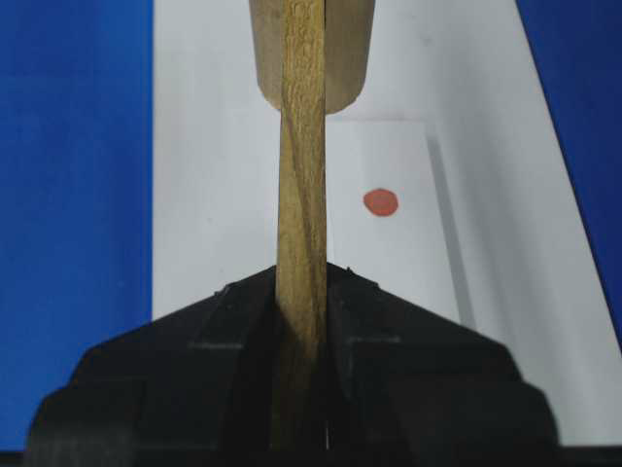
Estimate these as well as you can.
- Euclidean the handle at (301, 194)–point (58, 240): 21.3 cm
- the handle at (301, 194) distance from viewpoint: 12.7 cm
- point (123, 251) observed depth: 30.4 cm
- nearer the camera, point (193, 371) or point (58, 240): Point (193, 371)
